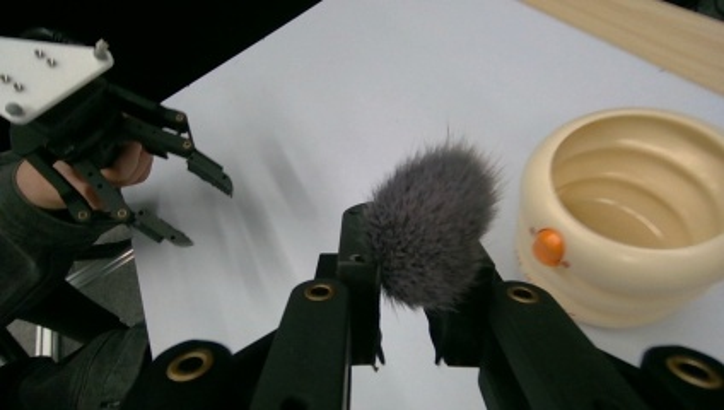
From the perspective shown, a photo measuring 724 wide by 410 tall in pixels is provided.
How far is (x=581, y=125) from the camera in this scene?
200 mm

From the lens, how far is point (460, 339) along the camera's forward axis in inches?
3.14

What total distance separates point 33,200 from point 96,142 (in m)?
0.121

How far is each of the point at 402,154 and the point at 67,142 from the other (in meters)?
0.259

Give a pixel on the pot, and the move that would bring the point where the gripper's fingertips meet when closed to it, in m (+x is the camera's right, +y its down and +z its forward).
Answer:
(630, 205), offset (0.171, -0.006, 0.134)

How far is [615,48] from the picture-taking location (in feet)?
1.118

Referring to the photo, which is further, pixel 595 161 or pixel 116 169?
pixel 116 169

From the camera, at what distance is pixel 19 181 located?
0.312 meters

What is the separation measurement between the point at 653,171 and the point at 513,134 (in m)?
0.121

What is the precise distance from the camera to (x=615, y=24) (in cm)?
38.3

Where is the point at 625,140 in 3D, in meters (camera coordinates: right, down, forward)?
(0.152, -0.037, 0.212)

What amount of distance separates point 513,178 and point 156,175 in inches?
15.73

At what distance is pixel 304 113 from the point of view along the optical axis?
42.5 centimetres

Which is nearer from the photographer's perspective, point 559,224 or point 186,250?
point 559,224

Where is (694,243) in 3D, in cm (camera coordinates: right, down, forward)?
(18.9, 2.2, 20.9)

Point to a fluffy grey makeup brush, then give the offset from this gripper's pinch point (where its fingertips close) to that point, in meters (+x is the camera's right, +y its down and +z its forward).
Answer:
(434, 224), offset (0.007, -0.002, -0.031)

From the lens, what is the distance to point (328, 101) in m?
0.423

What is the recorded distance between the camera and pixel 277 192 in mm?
376
